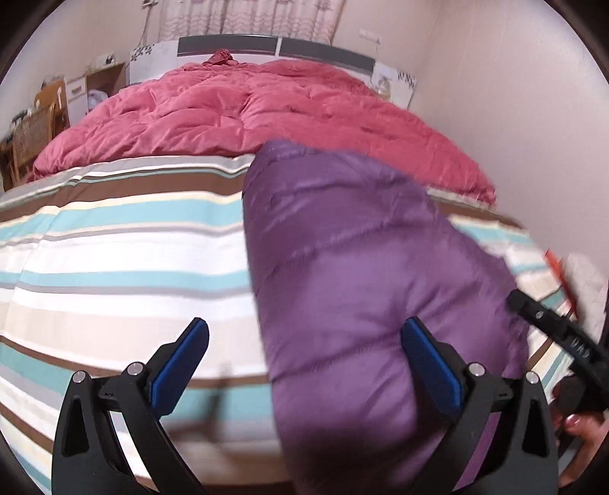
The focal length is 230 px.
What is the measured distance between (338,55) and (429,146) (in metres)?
1.630

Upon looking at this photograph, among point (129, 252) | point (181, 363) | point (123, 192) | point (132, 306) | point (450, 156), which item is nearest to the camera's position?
point (181, 363)

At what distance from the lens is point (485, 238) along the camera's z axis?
371mm

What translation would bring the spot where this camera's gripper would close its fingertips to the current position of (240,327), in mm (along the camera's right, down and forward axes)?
(-49, 22, 42)

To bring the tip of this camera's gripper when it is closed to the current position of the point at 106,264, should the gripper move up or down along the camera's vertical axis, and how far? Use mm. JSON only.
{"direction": "up", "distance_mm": 25}

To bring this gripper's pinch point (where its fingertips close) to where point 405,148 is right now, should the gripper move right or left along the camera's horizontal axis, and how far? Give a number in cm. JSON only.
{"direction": "right", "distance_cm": 34.2}

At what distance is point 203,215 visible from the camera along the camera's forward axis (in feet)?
0.805

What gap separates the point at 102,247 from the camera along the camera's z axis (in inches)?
7.13

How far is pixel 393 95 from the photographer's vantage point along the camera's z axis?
6.170ft

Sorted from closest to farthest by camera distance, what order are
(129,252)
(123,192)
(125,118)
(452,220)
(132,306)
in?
(132,306) → (129,252) → (123,192) → (452,220) → (125,118)

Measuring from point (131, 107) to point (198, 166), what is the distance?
570mm

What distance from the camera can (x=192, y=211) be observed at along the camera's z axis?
0.244 m

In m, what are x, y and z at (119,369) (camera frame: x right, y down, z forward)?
(-0.135, 0.084, 0.115)

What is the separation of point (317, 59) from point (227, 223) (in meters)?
2.192

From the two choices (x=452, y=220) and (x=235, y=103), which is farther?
(x=235, y=103)

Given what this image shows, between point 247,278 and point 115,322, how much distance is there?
12.8 cm

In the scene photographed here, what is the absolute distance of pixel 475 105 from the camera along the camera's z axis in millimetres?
1171

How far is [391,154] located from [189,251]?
24.65 inches

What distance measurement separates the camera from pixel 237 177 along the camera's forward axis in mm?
313

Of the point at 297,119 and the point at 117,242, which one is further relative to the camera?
the point at 297,119

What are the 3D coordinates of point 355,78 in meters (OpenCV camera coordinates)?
(0.434, -1.471, 1.506)

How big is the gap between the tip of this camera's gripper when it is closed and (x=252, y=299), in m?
0.074

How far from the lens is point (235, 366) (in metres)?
0.149

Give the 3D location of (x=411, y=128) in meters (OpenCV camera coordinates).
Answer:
(0.475, -0.555, 0.840)

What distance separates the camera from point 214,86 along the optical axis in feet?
1.856

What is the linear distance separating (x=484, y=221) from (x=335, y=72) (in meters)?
1.725
